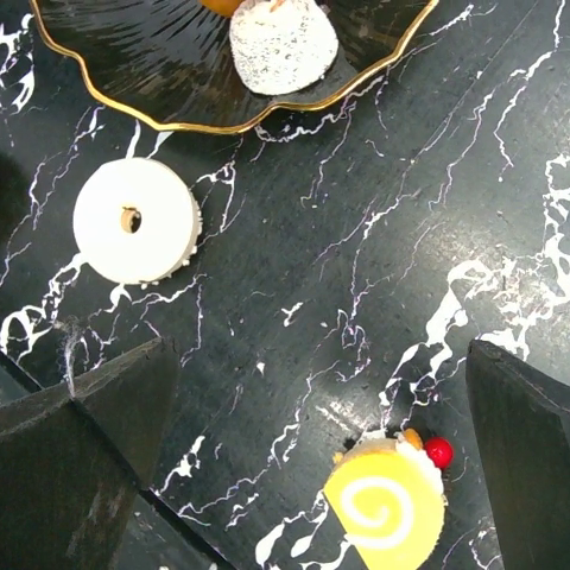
<question>Which direction, right or left, would a robot push the matte white donut to get it to the yellow swirl roll?</question>
<answer>Right</answer>
<question>If the robot picked up the matte white donut, which way would it have to carry it in the image to reach the yellow swirl roll, down or up?</question>
<answer>Down</answer>
<question>Picture the gripper moving 30 centimetres forward the way it points: would its fingertips end up short of the matte white donut? (Y/N)</question>
<answer>N</answer>
